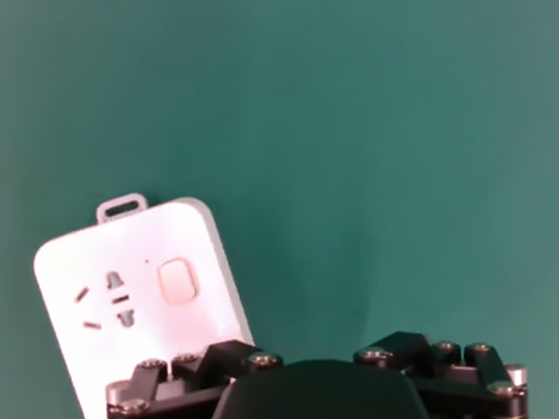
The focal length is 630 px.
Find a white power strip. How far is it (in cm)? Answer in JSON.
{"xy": [133, 275], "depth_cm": 26.5}
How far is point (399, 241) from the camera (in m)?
0.295
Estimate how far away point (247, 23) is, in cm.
28.8
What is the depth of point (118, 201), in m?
0.285
